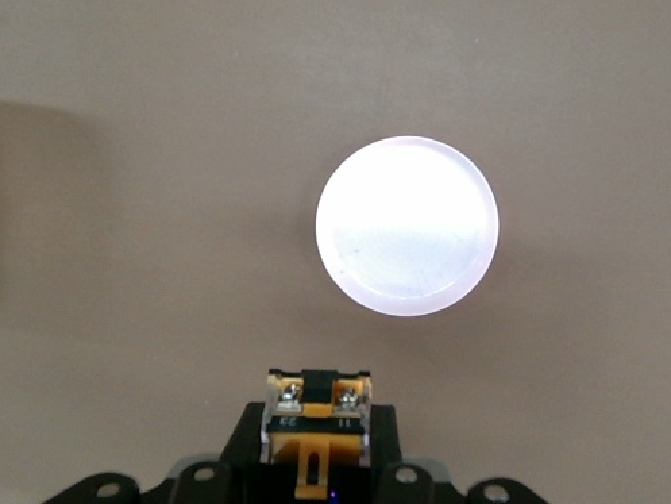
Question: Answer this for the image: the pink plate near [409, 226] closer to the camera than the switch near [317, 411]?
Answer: no

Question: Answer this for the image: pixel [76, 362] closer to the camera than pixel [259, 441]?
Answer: no

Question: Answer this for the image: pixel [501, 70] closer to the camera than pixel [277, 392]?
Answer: no

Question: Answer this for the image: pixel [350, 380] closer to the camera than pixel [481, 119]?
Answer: yes

